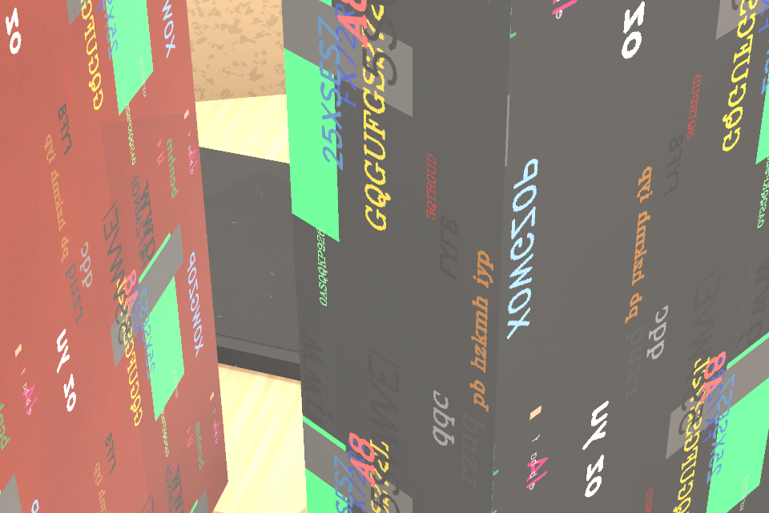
measured depth of the spot at column 388, row 299 (mm): 231
distance camera to the spot at column 179, row 284 (mm): 323
nearer to lens (the spot at column 260, row 120 / the spot at column 569, row 504): spot at column 569, row 504
